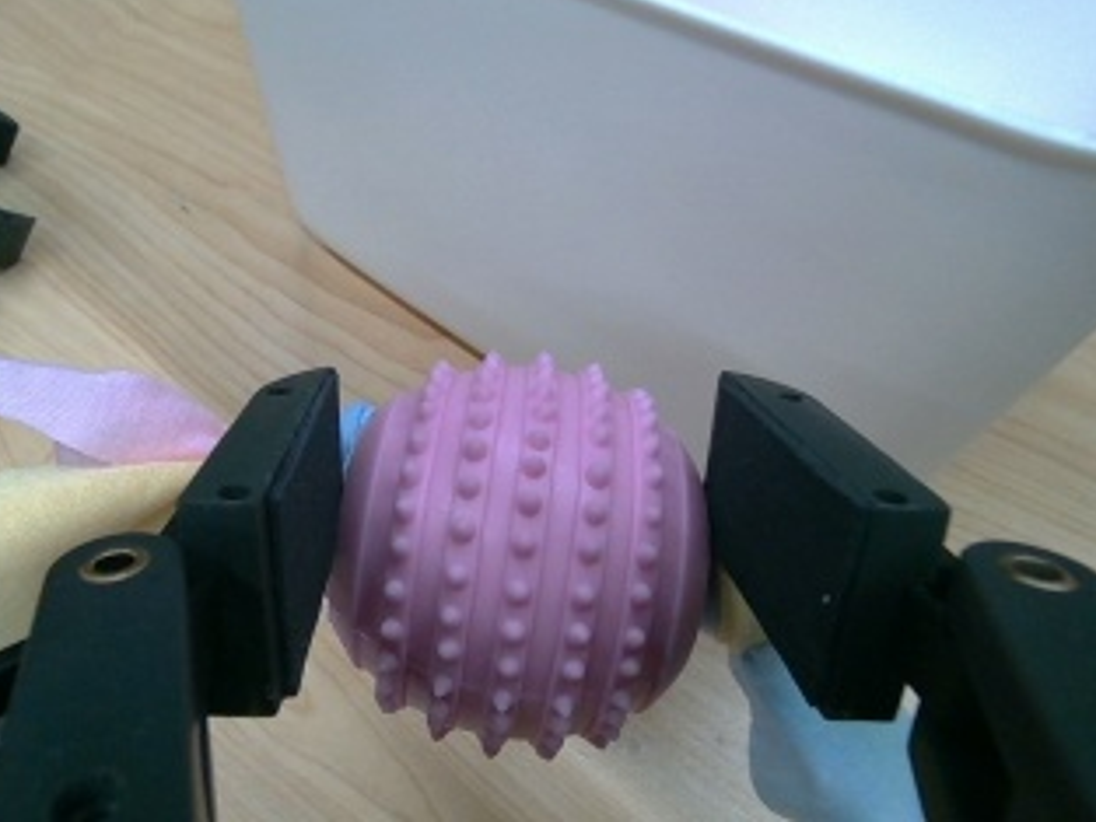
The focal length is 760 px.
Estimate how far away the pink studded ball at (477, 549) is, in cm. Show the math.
Real span ~ 4.6 cm
Opposite edges: (343, 527), (706, 587)
Span in pixels = sqrt((706 - 343)**2 + (587 - 527)**2) = 368 px
Distance = focal length * real span / span in pixels = 760 * 4.6 / 368 = 9.5 cm
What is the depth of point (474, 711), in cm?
9.3
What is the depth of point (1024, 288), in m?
0.128
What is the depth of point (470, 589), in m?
0.090
